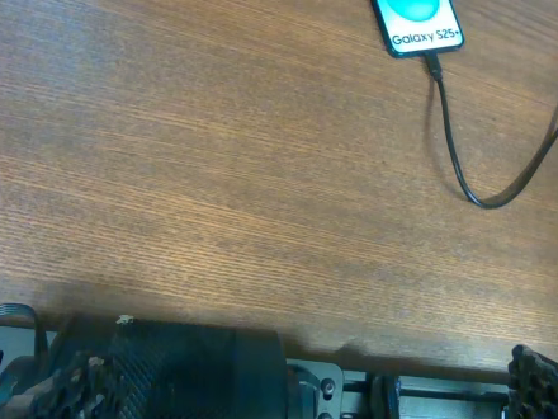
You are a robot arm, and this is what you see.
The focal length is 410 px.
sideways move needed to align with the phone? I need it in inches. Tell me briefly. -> Best guess: 3.5 in right.
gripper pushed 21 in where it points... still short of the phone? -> no
